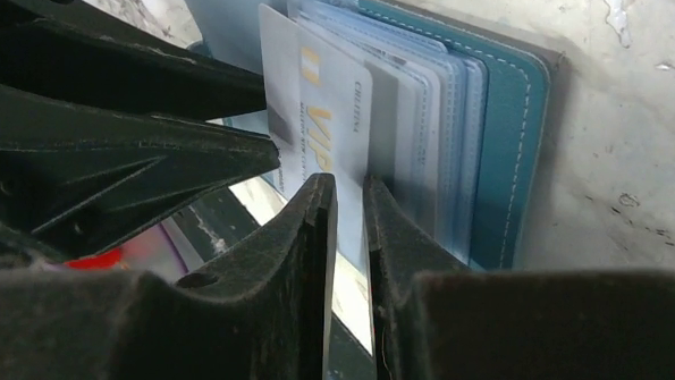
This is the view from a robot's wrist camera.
How far is the card holder at (519, 74) from me, looking through this camera?
4.0 inches
what sideways move puts the gripper in line with the card holder at (519, 74)?
1.4 inches right
